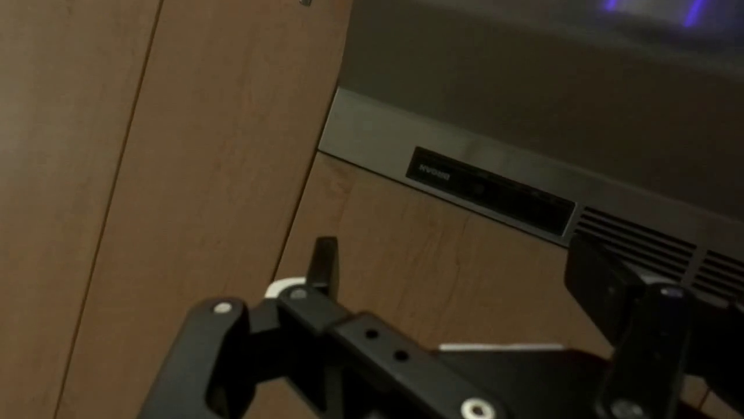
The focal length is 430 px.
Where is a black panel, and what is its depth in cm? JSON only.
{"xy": [492, 190], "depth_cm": 36.7}
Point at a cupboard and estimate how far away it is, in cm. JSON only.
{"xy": [419, 261], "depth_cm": 39.7}
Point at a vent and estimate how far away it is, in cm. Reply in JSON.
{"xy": [645, 241], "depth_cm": 32.8}
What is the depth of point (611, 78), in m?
0.242
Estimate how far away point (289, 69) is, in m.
0.440
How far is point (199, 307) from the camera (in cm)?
10.7
